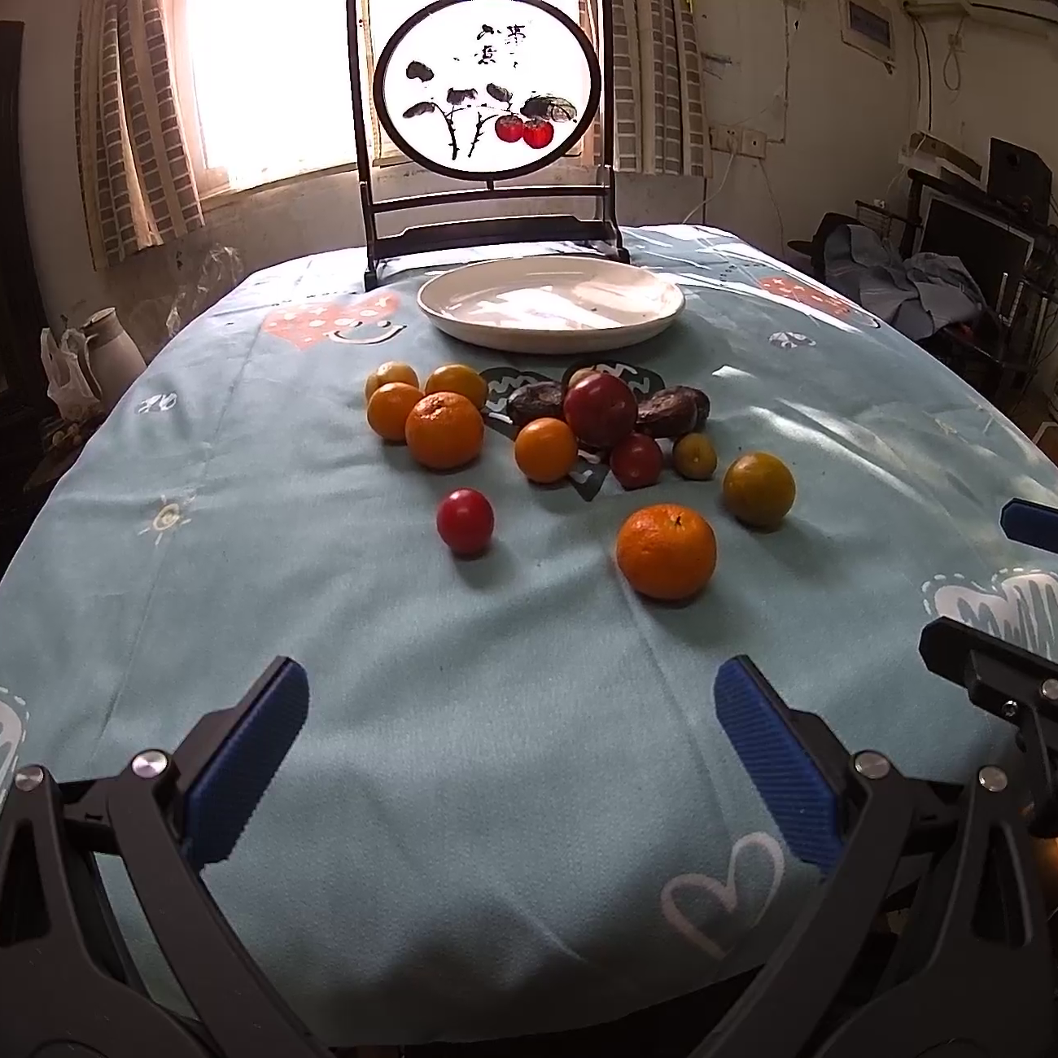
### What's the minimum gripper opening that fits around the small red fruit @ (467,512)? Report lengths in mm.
27

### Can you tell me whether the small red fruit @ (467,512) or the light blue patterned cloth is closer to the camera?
light blue patterned cloth

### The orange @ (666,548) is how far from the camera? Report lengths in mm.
198

